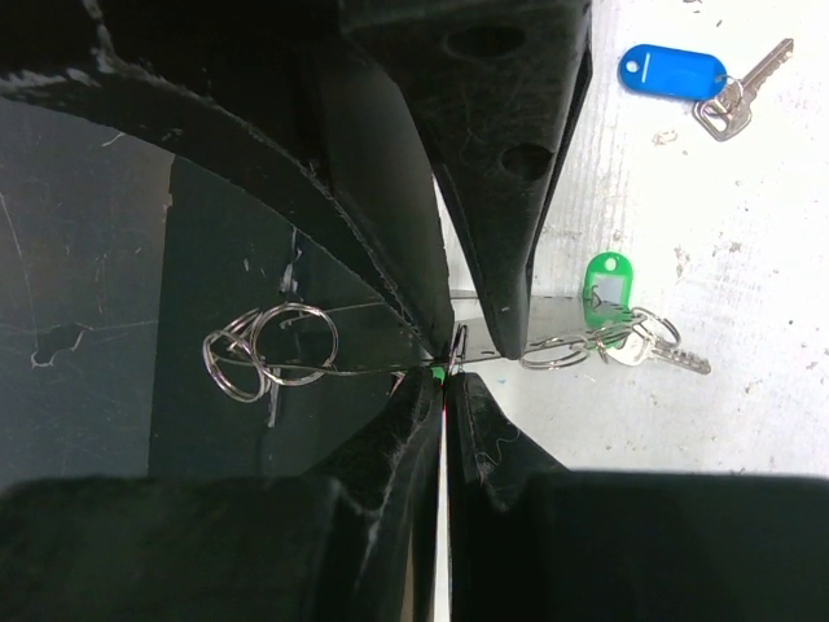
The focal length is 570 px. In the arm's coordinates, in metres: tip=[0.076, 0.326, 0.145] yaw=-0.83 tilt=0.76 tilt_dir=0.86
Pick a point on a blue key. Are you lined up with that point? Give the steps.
Blue key: at (681, 74)
Going straight down, the gripper lands at: (477, 312)
Gap right in the picture ~ 0.095 m
Gap up in the picture ~ 0.114 m
Picture right, in the arm's axes = (cos(yaw), sin(yaw)) = (cos(-0.83), sin(-0.83)) = (0.675, -0.738)
Picture up, in the arm's axes = (-sin(yaw), cos(yaw)) = (0.738, 0.675)
Move = gap right * picture right + gap up * picture up = 0.095 * (0.675, -0.738) + 0.114 * (0.738, 0.675) = (0.148, 0.007) m
New position = tip + move = (0.076, 0.326) + (0.148, 0.007) = (0.224, 0.333) m
Length of the move = sqrt(0.148**2 + 0.007**2) = 0.148 m
Lined up (within 0.02 m)? 0.148 >= 0.02, so no
